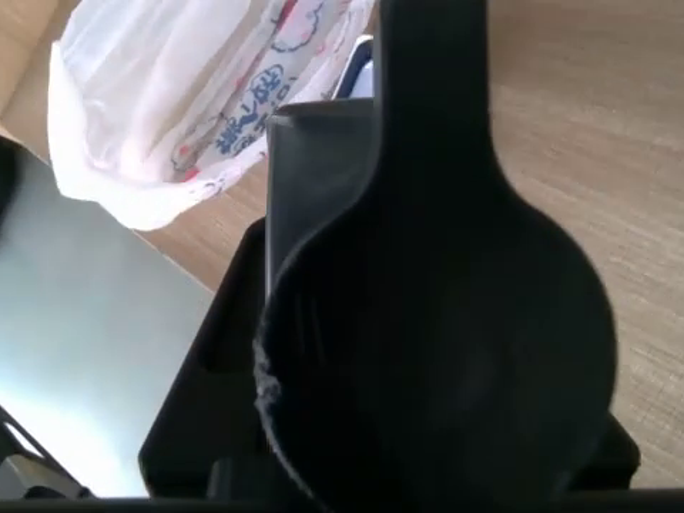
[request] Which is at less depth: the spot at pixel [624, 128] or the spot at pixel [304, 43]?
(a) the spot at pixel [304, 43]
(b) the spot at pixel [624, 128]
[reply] (b) the spot at pixel [624, 128]
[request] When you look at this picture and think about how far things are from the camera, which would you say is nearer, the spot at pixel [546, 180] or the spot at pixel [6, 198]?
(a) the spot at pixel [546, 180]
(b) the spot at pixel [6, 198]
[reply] (a) the spot at pixel [546, 180]
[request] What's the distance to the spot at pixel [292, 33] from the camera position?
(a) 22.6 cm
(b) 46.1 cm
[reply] (b) 46.1 cm
